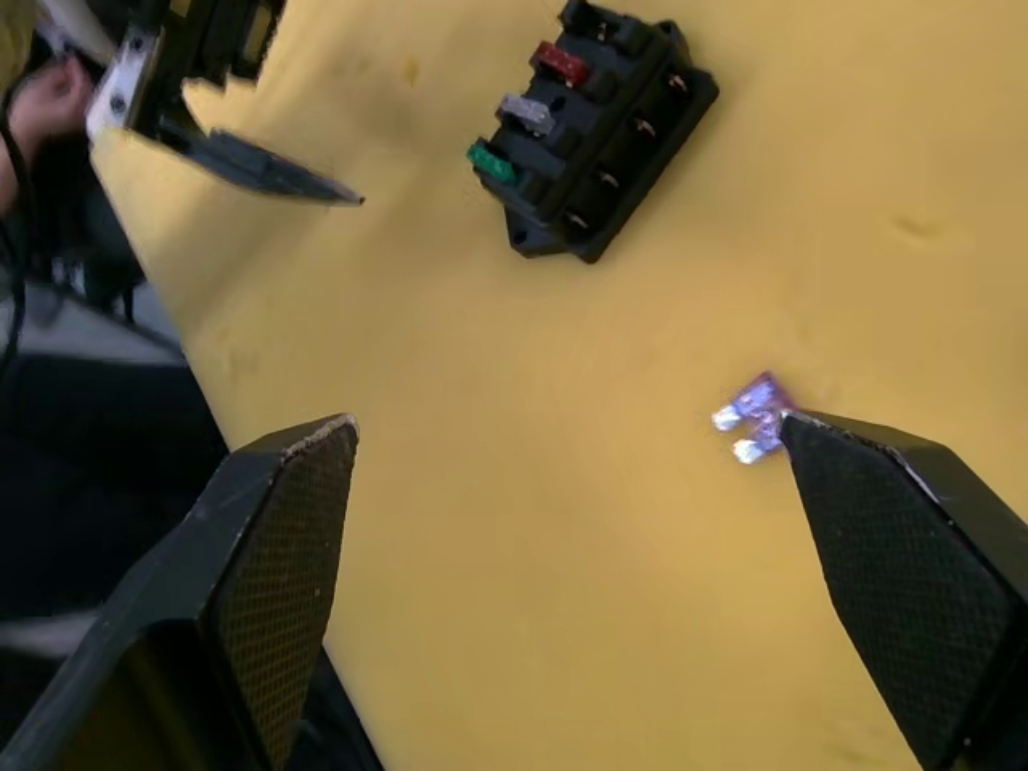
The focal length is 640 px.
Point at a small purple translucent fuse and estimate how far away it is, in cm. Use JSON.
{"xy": [758, 405], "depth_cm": 15.7}
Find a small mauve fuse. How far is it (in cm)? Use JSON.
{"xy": [558, 60], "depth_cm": 17.9}
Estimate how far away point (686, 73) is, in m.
0.182
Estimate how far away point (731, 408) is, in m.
0.161
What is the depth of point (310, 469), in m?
0.080
